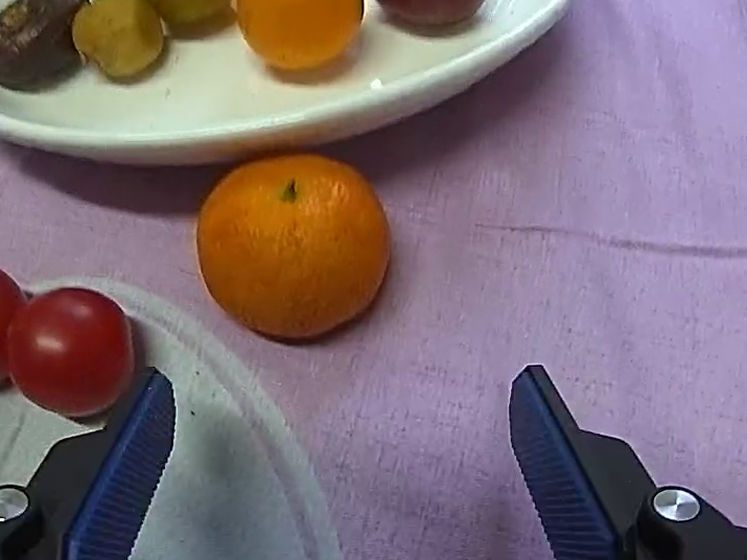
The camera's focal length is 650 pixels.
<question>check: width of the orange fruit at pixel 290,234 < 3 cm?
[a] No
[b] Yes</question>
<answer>[a]</answer>
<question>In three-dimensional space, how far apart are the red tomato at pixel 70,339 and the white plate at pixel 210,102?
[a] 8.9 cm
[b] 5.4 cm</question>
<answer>[a]</answer>
